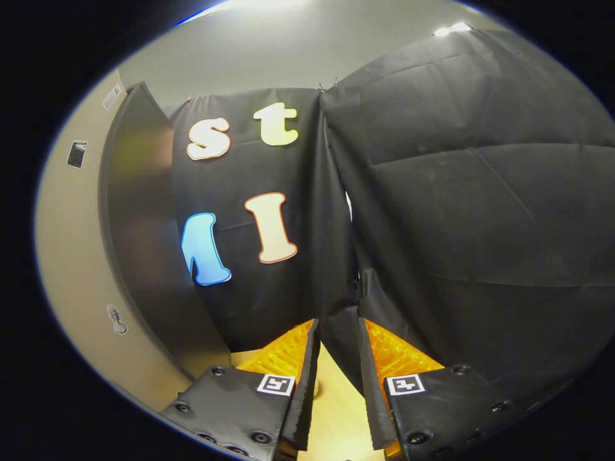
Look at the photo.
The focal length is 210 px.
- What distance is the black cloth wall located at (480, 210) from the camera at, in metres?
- Maybe 0.342 metres.
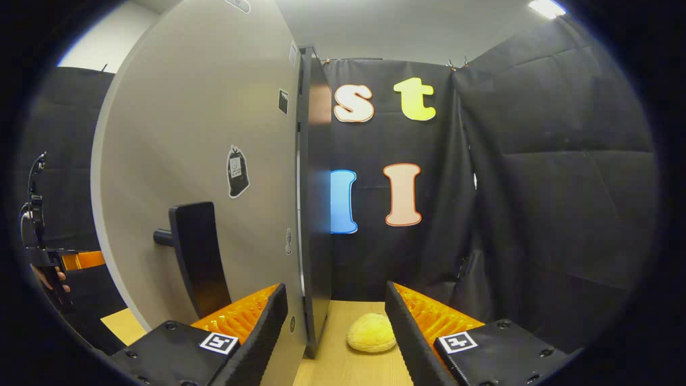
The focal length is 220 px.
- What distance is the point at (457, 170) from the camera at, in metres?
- Maybe 0.887 metres.
